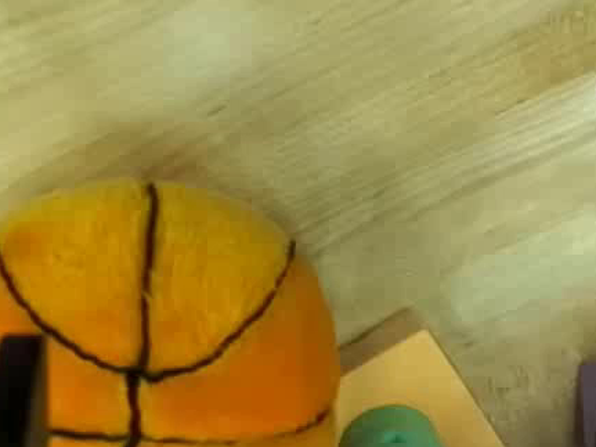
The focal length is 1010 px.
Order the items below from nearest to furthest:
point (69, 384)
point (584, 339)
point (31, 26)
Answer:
point (69, 384), point (31, 26), point (584, 339)

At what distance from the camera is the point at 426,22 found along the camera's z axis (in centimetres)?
36.5

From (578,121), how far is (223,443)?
0.599ft

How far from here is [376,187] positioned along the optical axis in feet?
1.263

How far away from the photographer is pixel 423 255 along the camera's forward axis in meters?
0.398

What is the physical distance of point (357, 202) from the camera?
386mm

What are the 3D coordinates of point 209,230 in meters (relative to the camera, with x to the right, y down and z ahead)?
(-0.026, 0.002, 0.298)

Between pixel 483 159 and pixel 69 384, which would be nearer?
pixel 69 384

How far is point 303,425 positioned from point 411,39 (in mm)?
142

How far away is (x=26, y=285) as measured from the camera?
11.26 inches

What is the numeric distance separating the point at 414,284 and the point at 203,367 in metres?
0.136

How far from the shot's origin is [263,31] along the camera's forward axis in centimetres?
35.6

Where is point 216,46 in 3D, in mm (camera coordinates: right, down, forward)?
(-29, -62, 356)

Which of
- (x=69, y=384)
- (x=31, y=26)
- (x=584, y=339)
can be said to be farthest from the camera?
(x=584, y=339)

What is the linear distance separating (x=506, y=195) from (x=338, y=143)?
0.067 metres

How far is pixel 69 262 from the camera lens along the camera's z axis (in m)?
0.286

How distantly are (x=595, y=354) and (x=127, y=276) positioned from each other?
219mm

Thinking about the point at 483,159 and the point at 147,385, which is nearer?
the point at 147,385

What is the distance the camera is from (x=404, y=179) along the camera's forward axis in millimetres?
385

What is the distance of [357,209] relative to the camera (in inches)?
15.25

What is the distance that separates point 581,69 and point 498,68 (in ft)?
0.097

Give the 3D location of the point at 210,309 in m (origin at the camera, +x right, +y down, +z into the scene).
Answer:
(-0.025, 0.025, 0.289)
